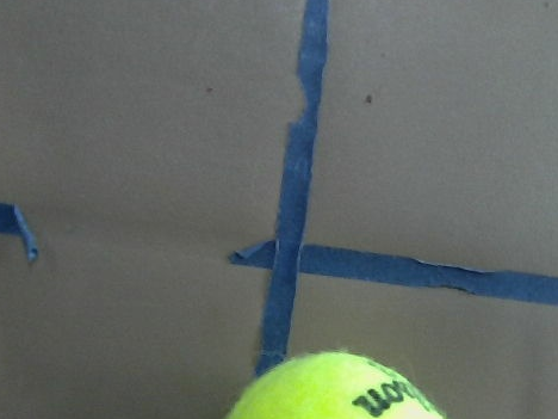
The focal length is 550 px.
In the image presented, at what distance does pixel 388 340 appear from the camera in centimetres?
19.1

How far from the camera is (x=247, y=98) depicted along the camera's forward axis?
0.623 feet

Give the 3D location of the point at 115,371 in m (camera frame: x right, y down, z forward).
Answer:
(-0.055, 0.054, 0.183)

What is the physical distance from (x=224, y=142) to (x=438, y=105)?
0.250 feet

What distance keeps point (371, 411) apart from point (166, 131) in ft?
0.36

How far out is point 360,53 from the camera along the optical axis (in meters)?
0.19

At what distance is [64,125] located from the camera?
18.5cm

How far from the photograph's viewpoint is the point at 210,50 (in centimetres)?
18.9

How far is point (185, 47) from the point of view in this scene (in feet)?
0.62

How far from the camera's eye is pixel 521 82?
19.8 centimetres

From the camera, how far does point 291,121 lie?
0.19 metres

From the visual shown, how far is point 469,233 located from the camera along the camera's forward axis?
0.638 feet

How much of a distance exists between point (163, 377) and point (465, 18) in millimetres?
163

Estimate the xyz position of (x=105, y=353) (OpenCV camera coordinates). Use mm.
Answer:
(-58, 48, 183)

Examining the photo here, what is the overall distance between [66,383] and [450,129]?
157 mm

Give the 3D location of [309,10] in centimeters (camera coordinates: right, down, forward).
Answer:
(1.1, -6.9, 19.2)

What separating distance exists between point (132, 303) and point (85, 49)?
87mm
